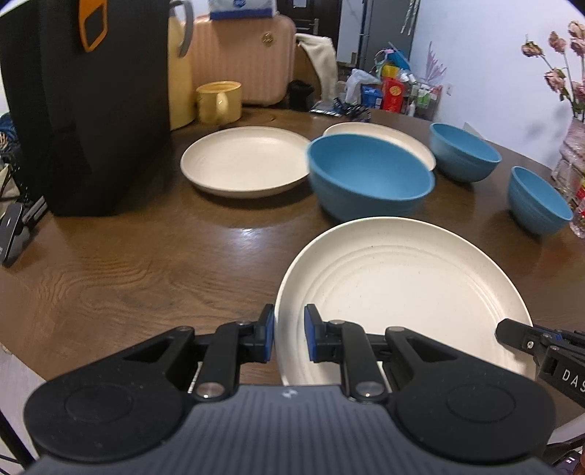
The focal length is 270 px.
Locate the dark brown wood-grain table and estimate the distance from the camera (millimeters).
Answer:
(128, 263), 260 millimeters

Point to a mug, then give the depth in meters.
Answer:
[218, 102], 0.458 meters

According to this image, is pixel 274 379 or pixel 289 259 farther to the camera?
pixel 289 259

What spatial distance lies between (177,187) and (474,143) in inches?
22.13

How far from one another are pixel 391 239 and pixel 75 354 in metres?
0.303

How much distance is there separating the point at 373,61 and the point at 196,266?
324.7 centimetres

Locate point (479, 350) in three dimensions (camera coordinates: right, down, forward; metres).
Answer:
(0.138, 0.079, 0.153)

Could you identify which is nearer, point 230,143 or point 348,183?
point 348,183

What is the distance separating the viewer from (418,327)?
171mm

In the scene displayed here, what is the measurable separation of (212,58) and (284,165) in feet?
1.265

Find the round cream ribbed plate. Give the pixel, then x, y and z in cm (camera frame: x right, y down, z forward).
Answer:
(402, 288), at (8.3, 3.4, 19.1)

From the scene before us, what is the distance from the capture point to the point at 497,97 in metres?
0.996

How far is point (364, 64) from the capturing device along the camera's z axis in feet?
8.455

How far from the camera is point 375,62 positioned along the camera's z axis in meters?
2.284

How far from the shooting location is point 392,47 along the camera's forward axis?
2.318 m

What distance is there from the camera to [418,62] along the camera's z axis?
2.111m

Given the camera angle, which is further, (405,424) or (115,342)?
(115,342)

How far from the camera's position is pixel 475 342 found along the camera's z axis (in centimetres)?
15.8

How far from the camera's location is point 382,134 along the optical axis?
50.4 cm

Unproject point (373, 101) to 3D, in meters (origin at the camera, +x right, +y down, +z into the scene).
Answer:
(0.626, -1.086, 1.821)
